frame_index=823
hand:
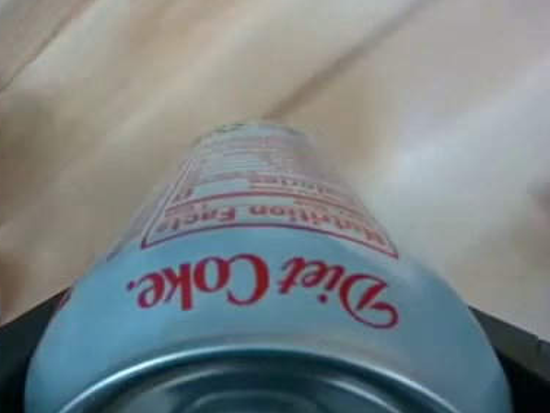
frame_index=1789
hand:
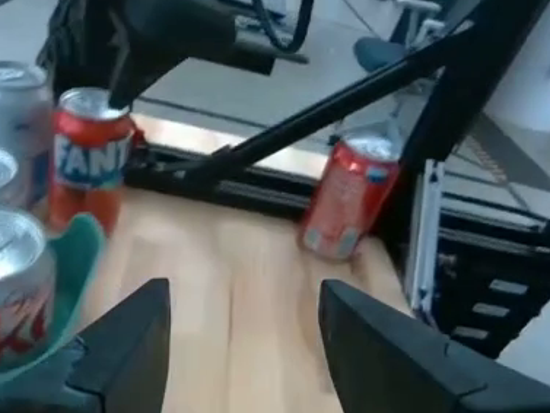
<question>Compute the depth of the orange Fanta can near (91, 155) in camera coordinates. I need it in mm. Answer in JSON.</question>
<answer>{"answer_mm": 358}</answer>
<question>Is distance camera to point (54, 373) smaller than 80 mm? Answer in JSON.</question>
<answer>{"answer": true}</answer>
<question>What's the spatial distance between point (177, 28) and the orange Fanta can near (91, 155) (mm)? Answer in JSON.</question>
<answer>{"answer_mm": 145}</answer>
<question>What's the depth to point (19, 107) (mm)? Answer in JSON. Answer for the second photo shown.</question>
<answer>{"answer_mm": 356}</answer>
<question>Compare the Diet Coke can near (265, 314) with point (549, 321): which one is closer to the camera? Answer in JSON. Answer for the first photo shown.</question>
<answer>{"answer": "Diet Coke can near (265, 314)"}</answer>
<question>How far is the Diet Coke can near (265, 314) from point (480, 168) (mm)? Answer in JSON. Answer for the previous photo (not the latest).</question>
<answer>{"answer_mm": 186}</answer>
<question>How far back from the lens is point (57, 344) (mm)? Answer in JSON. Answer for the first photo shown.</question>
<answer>{"answer_mm": 59}</answer>
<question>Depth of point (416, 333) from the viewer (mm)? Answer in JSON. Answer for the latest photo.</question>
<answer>{"answer_mm": 80}</answer>
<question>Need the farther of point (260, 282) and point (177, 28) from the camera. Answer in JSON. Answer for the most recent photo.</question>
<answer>{"answer": "point (260, 282)"}</answer>
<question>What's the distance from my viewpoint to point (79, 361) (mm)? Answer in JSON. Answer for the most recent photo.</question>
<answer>{"answer_mm": 63}</answer>
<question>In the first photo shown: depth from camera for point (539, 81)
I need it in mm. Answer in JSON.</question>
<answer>{"answer_mm": 208}</answer>
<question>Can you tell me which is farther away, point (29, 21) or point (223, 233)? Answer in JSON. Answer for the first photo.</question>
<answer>{"answer": "point (29, 21)"}</answer>
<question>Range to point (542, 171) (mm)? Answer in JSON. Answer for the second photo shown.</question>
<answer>{"answer_mm": 3429}</answer>
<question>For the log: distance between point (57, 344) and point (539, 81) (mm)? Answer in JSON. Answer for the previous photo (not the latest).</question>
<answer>{"answer_mm": 211}</answer>
